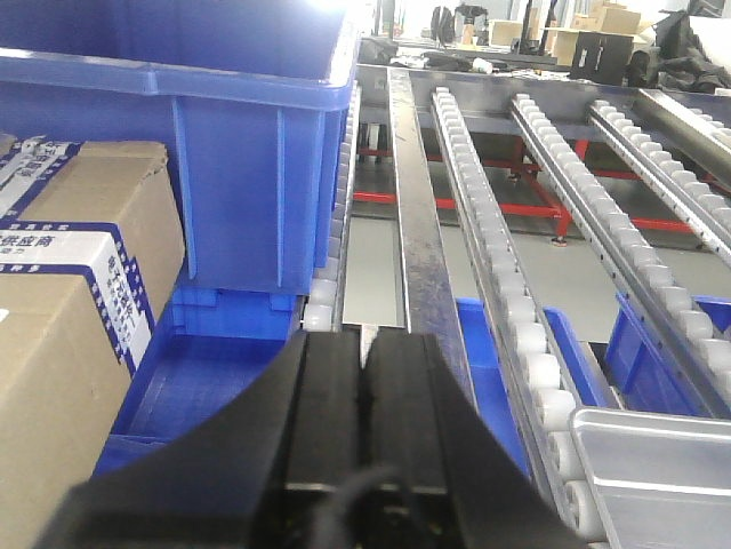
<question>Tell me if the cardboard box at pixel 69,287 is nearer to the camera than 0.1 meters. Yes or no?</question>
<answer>no</answer>
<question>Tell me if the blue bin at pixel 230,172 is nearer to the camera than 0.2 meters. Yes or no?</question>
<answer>no</answer>
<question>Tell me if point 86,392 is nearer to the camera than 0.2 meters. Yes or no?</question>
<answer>no</answer>
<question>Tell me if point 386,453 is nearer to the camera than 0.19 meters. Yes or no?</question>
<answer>yes</answer>
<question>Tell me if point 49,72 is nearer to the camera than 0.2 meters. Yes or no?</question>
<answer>no</answer>
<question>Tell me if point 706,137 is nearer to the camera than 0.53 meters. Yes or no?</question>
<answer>no</answer>
